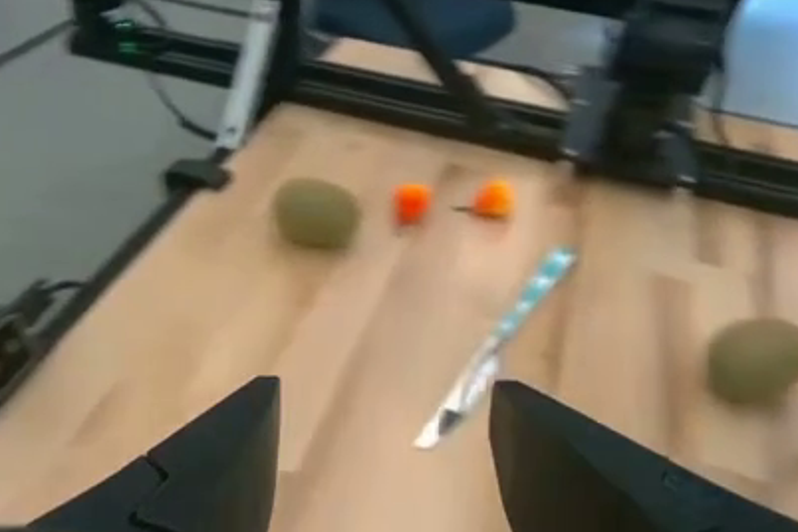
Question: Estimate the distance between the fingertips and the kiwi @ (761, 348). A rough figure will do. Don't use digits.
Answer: sixteen inches

